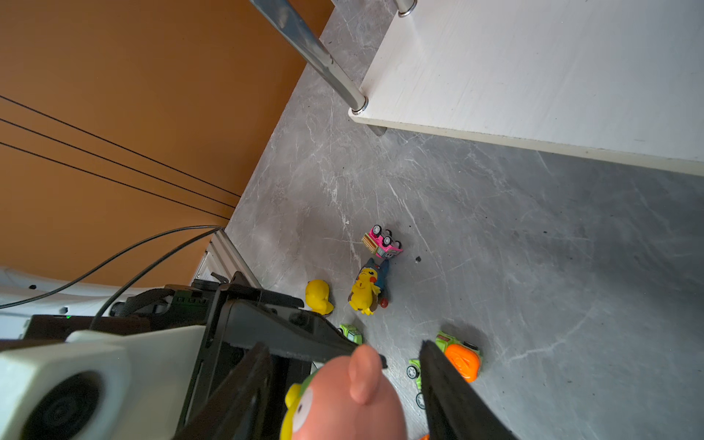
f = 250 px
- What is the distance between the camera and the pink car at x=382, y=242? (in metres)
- Roughly 0.327 m
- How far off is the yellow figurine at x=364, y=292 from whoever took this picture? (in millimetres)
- Roughly 304 mm
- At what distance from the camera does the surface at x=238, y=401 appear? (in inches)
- Roughly 2.7 in
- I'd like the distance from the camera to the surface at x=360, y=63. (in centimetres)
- Roughly 52.9 cm
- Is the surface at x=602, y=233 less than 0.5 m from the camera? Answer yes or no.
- Yes
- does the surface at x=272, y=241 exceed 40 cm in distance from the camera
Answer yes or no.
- Yes
